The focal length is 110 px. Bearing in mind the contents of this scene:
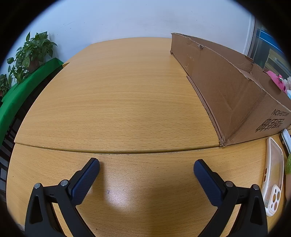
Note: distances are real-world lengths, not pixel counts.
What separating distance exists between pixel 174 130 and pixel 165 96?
0.064 m

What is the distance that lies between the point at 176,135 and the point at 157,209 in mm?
85

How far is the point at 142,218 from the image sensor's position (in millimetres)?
77

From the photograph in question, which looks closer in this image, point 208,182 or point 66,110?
point 208,182

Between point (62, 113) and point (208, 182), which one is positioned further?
point (62, 113)

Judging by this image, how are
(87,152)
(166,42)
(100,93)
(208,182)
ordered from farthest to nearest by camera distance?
1. (166,42)
2. (100,93)
3. (87,152)
4. (208,182)

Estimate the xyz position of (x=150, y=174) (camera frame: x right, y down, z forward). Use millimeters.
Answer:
(5, 48, 103)

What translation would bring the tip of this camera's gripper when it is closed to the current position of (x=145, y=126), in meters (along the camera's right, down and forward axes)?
(0.000, -0.034, 0.006)

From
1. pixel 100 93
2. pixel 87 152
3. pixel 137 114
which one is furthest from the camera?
pixel 100 93

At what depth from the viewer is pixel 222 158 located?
0.359ft

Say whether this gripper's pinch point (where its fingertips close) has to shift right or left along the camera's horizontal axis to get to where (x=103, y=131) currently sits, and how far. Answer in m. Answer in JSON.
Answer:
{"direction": "left", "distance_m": 0.052}

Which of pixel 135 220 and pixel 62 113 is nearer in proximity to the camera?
pixel 135 220

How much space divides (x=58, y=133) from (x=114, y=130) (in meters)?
0.093

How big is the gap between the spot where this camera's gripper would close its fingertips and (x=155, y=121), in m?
0.044

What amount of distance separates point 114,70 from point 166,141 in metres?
0.207

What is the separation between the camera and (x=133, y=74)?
215 millimetres

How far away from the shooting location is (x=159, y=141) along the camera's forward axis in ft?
0.411

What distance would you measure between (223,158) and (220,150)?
0.038 feet

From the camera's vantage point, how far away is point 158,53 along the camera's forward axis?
1.030ft

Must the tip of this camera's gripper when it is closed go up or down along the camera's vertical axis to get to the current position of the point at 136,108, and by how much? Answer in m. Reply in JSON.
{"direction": "up", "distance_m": 0.060}

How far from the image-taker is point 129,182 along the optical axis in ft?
0.321

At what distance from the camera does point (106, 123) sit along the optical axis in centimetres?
14.1

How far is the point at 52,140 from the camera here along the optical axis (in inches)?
4.81

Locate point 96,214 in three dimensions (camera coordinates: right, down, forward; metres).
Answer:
(-0.048, 0.086, 0.076)

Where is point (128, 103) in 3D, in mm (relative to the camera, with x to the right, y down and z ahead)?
(-25, -34, 162)

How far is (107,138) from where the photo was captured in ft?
0.416

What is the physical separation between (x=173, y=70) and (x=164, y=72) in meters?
0.030
